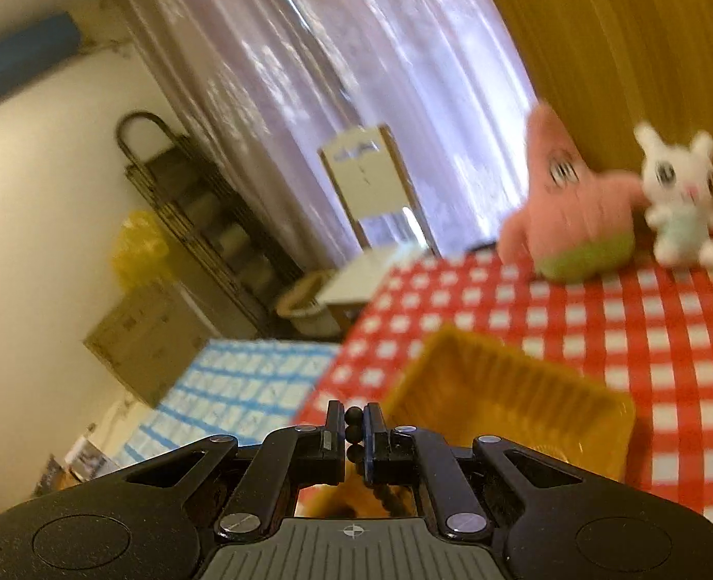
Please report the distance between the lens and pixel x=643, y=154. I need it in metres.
0.399 m.

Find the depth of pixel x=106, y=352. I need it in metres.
1.296 m.

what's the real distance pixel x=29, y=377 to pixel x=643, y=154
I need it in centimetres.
228.4 cm.

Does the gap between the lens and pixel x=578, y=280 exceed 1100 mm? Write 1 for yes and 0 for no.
0

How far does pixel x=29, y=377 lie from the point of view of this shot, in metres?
1.348 m.

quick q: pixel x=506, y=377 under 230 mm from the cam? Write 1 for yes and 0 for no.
0

